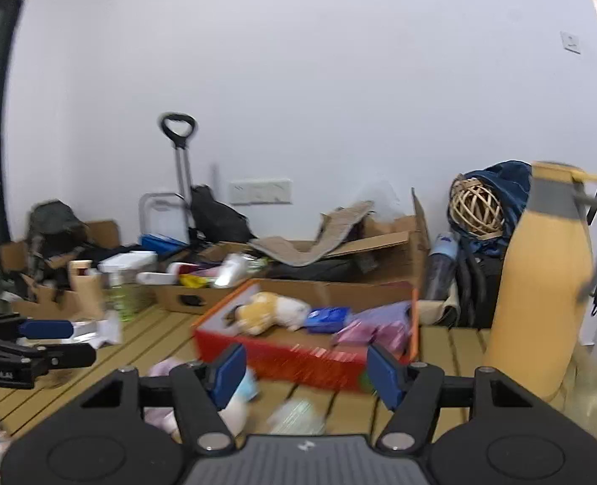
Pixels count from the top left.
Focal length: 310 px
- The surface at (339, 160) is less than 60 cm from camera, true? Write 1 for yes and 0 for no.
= 0
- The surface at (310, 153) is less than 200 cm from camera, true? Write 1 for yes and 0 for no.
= 1
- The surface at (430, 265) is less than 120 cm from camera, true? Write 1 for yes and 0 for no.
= 1
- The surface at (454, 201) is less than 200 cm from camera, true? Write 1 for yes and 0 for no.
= 1
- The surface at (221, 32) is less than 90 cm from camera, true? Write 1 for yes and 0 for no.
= 0
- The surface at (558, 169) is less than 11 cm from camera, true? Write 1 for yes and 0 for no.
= 0
